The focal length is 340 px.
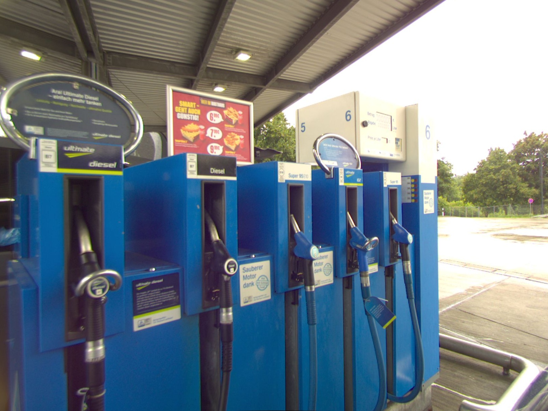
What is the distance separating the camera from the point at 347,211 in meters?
2.25

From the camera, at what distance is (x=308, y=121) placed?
2201mm

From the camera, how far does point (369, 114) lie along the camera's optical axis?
77.5 inches

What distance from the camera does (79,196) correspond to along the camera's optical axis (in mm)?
1435

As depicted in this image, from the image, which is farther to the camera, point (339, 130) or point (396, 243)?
point (396, 243)

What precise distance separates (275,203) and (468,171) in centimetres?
6269

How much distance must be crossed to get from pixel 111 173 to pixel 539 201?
62398mm

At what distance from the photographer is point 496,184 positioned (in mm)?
48738

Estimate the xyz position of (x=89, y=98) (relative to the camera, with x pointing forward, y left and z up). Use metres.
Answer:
(1.02, 0.55, 0.30)

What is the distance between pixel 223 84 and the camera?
1571mm

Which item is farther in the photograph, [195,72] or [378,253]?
[378,253]

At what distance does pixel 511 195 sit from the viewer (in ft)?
167

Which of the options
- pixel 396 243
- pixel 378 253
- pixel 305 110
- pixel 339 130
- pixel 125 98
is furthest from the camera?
pixel 396 243

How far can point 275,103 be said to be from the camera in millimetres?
1536

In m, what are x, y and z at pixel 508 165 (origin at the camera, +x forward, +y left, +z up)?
(48.48, -33.96, 5.57)

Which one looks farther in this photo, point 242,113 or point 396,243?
point 396,243

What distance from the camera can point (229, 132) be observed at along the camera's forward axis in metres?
1.70

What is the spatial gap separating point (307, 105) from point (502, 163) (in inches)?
2286

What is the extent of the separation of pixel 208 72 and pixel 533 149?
202 ft

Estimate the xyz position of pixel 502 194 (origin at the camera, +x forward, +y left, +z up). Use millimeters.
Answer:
(49219, -33585, 1630)

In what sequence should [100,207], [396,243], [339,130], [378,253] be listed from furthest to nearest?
[396,243] > [378,253] > [339,130] > [100,207]

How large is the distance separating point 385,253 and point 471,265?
240 cm

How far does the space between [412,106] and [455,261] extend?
776 centimetres
